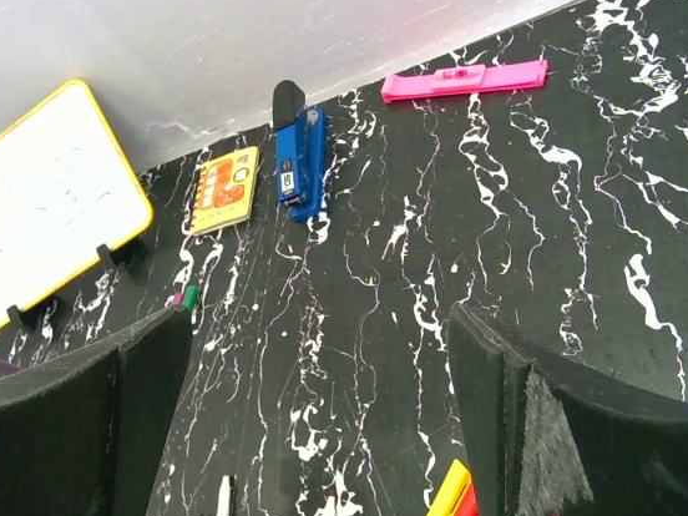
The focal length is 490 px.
From the viewpoint of this photo, pixel (100, 320) is 561 millimetres away.
From where the picture was taken, pixel (132, 479) is about 104 millimetres away.
Relative to the camera, pixel (394, 505) sits at a depth of 312 millimetres.
